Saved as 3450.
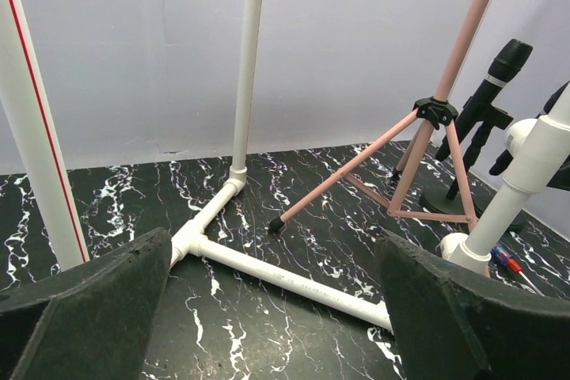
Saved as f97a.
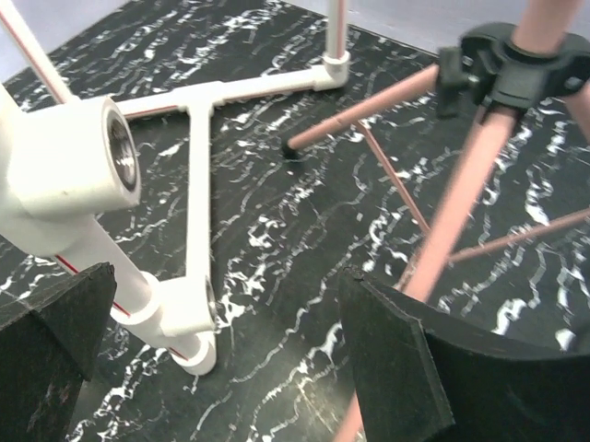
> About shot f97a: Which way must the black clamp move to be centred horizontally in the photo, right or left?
left
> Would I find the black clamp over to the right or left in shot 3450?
right
